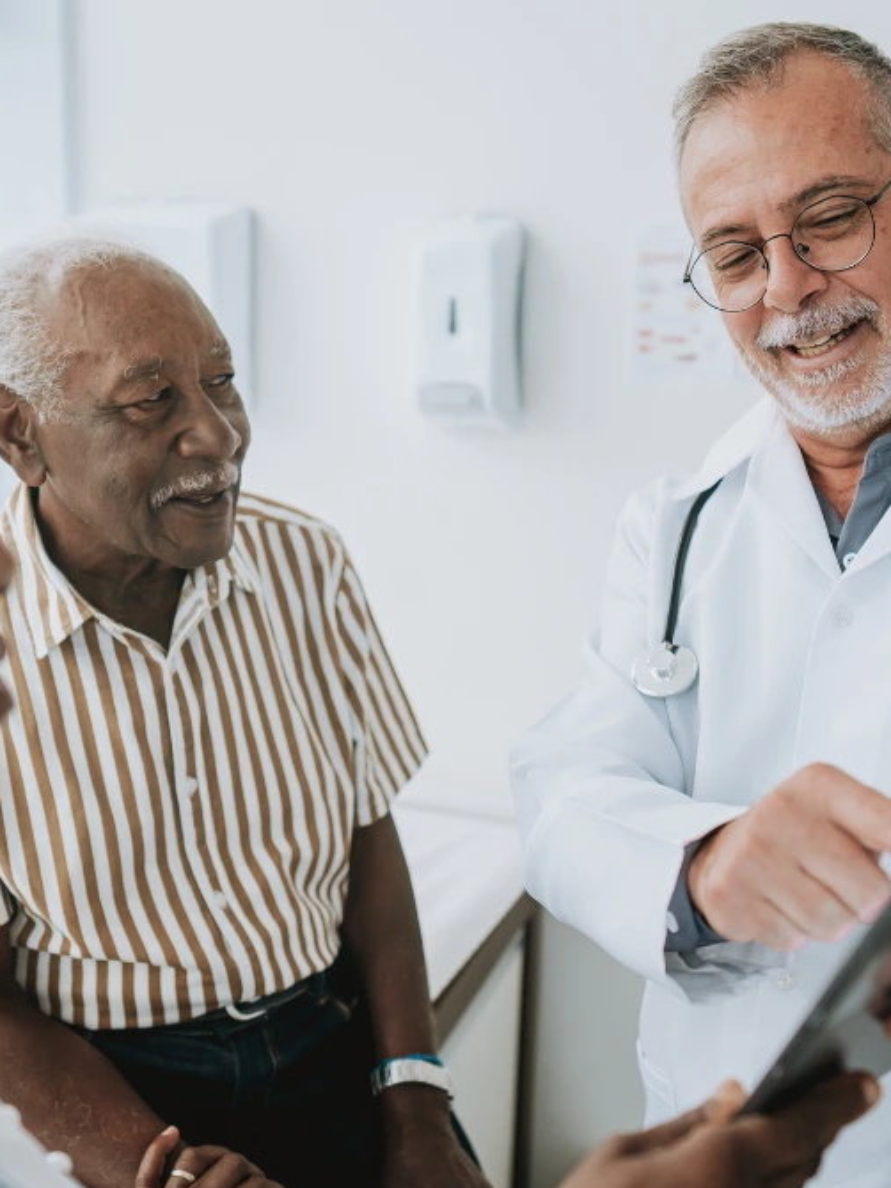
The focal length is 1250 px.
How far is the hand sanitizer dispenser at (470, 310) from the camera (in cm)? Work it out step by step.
Opposite edges: (474, 220), (470, 425)
Physical size ≈ 34.1 cm
Size in the image = √((474 - 470)² + (425 - 220)²) = 205 px
Depth = focal length · physical size / size in the image = 1250 · 34.1 / 205 = 207.9 cm
